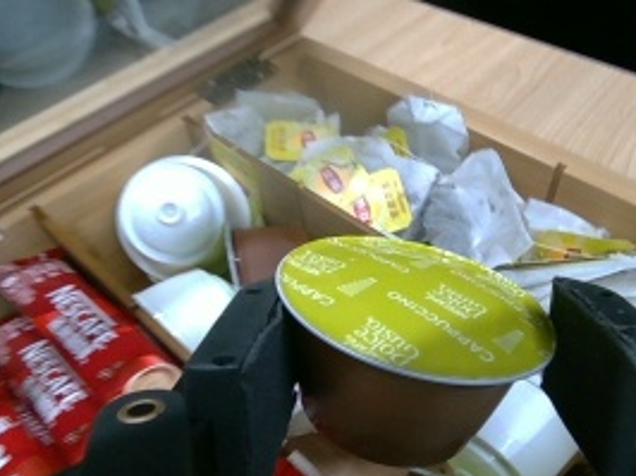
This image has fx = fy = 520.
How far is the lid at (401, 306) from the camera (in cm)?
8.7
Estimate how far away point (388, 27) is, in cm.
40.7
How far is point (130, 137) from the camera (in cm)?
21.2
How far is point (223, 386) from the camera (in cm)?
6.6
